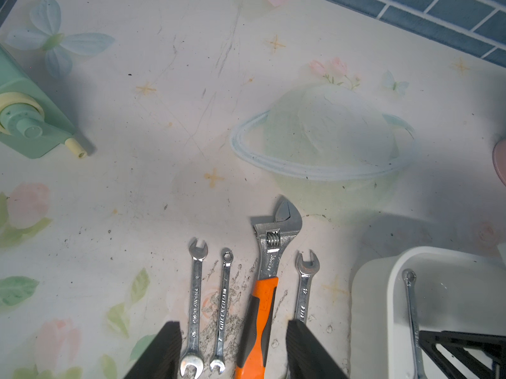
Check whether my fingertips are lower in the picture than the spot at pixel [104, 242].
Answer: Yes
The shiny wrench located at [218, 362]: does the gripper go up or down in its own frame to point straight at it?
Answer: Down
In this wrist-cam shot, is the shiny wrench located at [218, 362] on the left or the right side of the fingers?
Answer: Left
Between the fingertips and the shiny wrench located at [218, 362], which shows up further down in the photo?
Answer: The shiny wrench located at [218, 362]
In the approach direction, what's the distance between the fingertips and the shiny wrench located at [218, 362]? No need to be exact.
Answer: About 6 centimetres
